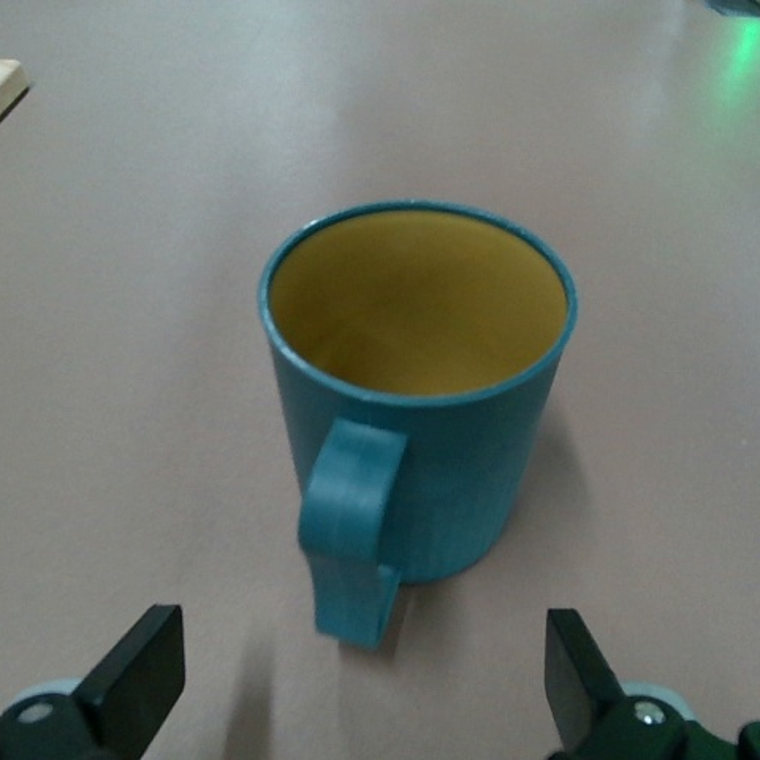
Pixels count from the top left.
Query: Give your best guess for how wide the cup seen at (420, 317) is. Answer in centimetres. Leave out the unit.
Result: 6.6
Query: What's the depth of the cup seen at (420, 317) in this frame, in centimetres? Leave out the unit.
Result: 20.3
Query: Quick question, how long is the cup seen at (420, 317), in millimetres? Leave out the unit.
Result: 113
